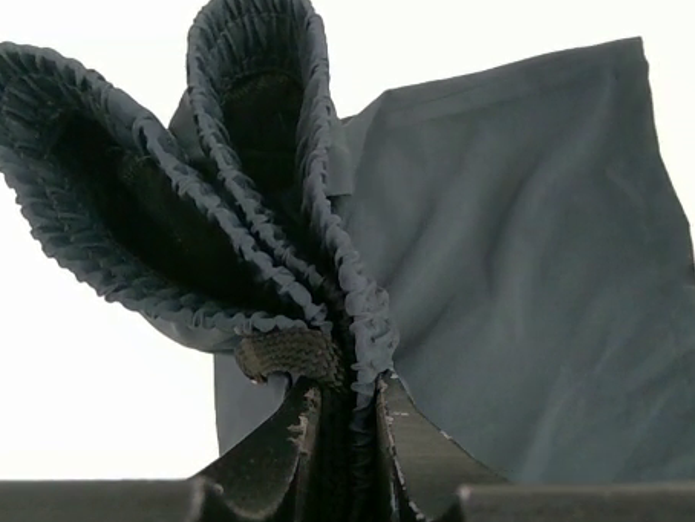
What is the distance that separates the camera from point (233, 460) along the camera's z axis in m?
0.083

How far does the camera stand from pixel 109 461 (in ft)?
1.038

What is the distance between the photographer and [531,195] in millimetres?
349

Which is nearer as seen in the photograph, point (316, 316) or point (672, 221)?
point (316, 316)

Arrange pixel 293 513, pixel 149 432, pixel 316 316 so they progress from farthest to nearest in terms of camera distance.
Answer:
pixel 149 432
pixel 316 316
pixel 293 513

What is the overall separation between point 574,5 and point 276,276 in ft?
1.081

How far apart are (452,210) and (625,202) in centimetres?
10.9

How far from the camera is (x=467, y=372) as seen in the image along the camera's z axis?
1.067 ft

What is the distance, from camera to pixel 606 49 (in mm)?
366

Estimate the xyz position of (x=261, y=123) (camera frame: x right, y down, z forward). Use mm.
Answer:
(-24, -37, 160)

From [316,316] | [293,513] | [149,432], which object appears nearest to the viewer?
[293,513]

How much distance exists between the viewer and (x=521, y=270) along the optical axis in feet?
1.111

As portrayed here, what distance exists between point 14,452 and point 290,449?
12.02 inches

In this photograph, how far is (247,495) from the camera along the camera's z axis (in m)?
0.069

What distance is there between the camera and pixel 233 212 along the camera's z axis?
138 millimetres

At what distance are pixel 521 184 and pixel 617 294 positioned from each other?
8.7cm

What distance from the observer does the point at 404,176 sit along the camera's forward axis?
35.0 centimetres

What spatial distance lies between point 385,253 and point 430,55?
5.06 inches

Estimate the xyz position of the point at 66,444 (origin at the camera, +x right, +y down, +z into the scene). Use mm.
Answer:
(-161, 104, 320)

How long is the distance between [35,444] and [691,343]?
1.263 feet

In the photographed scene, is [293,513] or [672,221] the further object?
[672,221]

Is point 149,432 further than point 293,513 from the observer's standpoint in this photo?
Yes

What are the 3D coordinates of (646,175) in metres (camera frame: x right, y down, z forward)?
(0.182, -0.053, 0.359)
